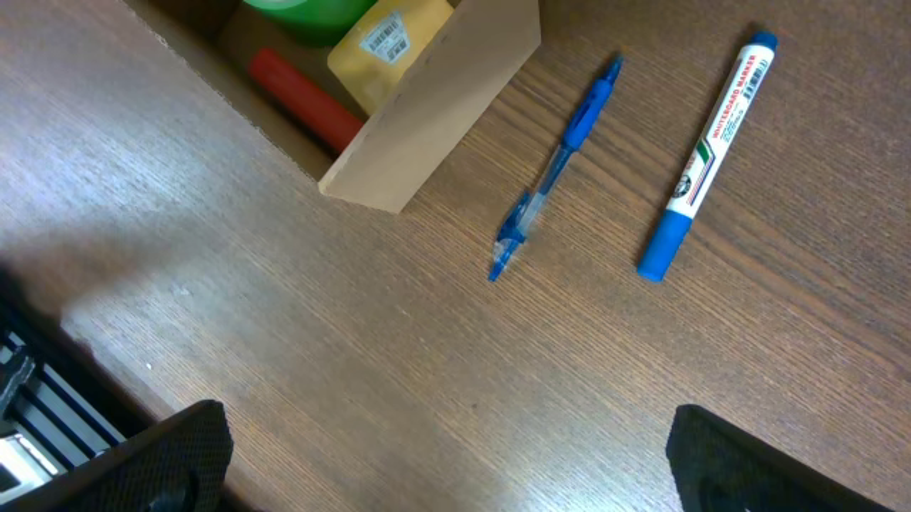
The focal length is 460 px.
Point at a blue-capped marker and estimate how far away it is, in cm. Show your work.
Position in the image: (757, 54)
Edge pixels: (649, 278), (767, 33)
Size in the image = sqrt((767 - 649)^2 + (278 - 33)^2) = 272 px
True size: about 13.9 cm
Depth = focal length * true size / size in the image = 460 * 13.9 / 272 = 23.5 cm
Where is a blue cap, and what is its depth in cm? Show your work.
Position in the image: (675, 222)
Edge pixels: (647, 279), (680, 214)
Size in the image = sqrt((680 - 647)^2 + (279 - 214)^2) = 73 px
True size: about 3.8 cm
Depth = focal length * true size / size in the image = 460 * 3.8 / 73 = 23.9 cm
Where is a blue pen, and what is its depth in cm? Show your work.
Position in the image: (514, 232)
Edge pixels: (491, 267), (620, 68)
Size in the image = sqrt((620 - 491)^2 + (267 - 68)^2) = 237 px
True size: about 13.5 cm
Depth = focal length * true size / size in the image = 460 * 13.5 / 237 = 26.2 cm
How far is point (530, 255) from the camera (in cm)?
27.5
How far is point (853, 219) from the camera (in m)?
0.238
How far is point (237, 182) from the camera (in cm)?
32.0
